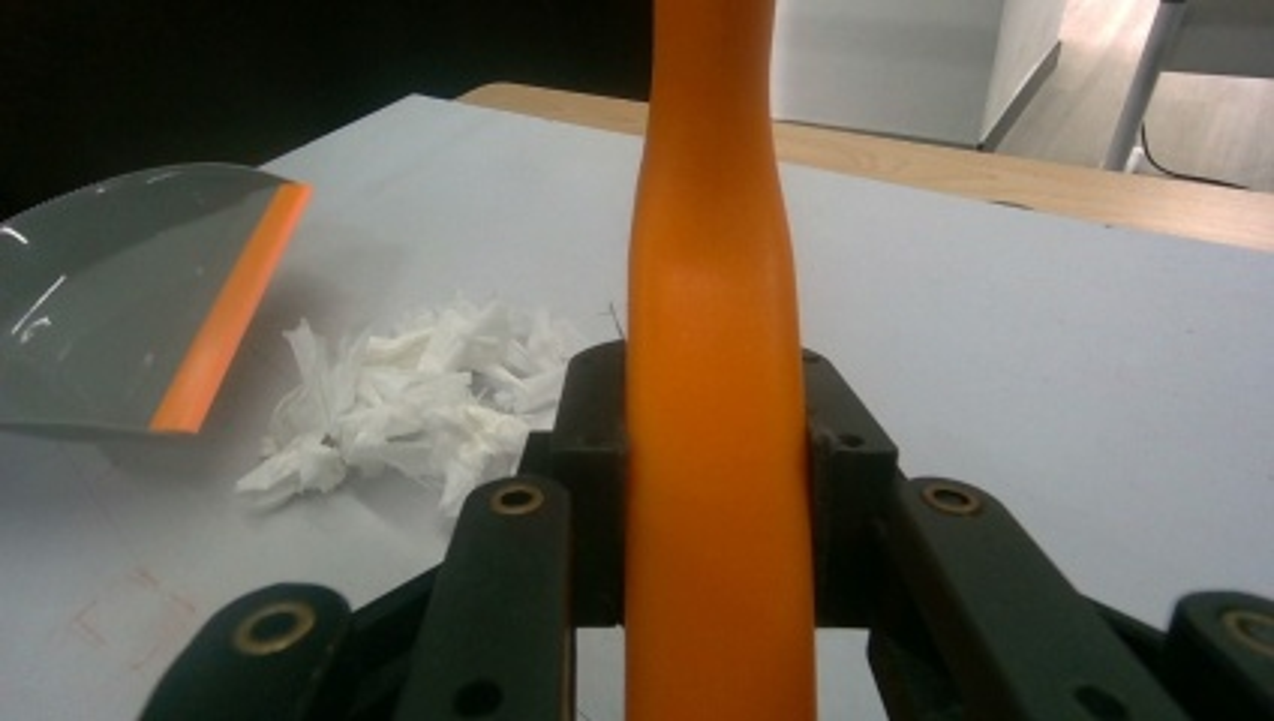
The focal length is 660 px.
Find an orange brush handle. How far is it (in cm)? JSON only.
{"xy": [719, 605], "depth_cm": 7.2}
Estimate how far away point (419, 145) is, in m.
0.538
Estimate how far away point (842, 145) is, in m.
0.477
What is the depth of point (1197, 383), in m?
0.247
